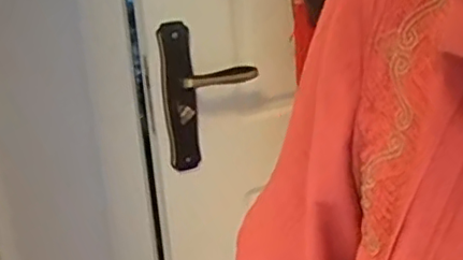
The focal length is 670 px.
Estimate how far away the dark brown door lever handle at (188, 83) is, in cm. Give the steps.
Edge pixels: (180, 21), (180, 171)
Real size ≈ 22.8 cm
Size in pixels = 171 - 21 = 150 px
Depth = focal length · real size / size in pixels = 670 · 22.8 / 150 = 101.8 cm
